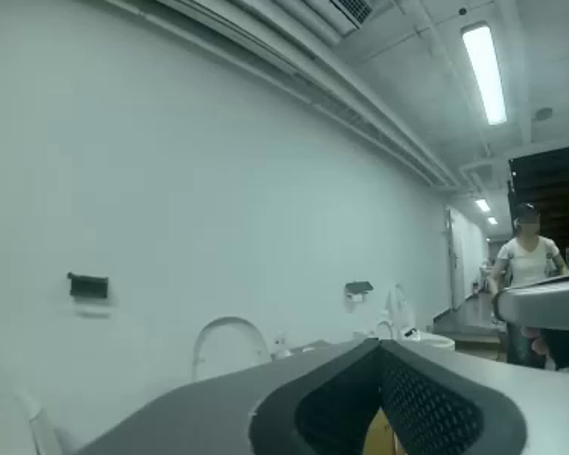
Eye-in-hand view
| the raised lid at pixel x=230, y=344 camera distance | 101 centimetres |
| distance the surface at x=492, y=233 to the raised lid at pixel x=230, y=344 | 562 centimetres |
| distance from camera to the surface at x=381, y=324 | 155 centimetres |
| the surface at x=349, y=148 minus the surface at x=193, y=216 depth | 81 centimetres |
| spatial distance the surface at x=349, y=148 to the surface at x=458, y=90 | 125 centimetres |
